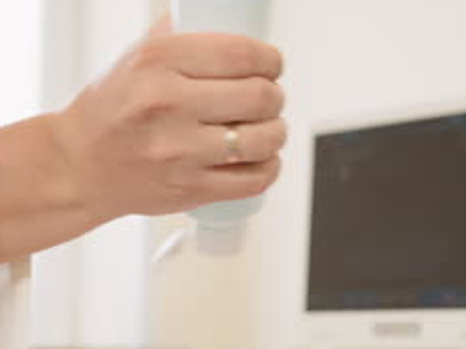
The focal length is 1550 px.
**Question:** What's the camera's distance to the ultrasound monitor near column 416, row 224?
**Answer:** It's about 199 centimeters away.

